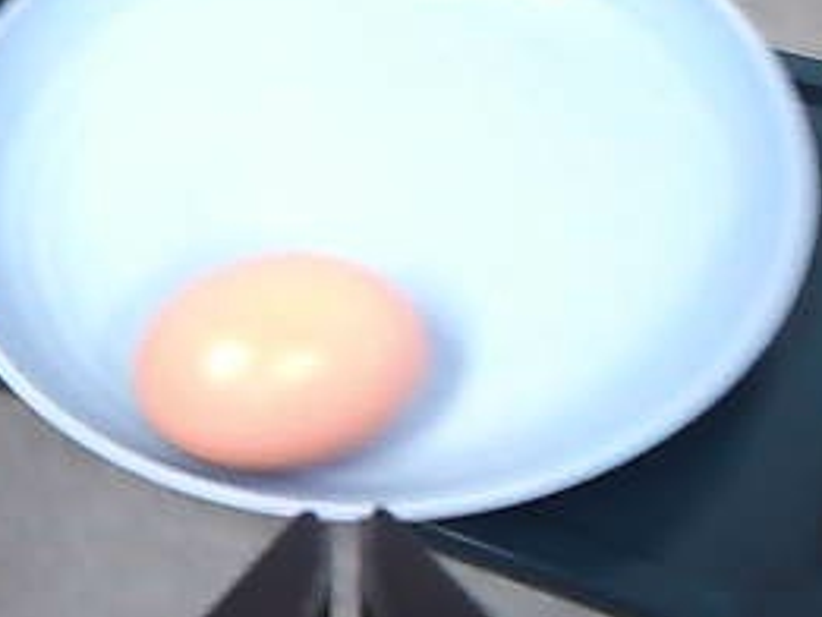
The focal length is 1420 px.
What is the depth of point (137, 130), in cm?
35.9
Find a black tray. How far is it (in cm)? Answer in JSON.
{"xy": [735, 543], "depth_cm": 28.8}
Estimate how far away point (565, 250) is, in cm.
33.3
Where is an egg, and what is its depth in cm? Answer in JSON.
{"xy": [281, 363], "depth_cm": 27.2}
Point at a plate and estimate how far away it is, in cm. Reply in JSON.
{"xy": [448, 80], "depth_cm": 36.8}
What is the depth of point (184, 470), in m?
0.284
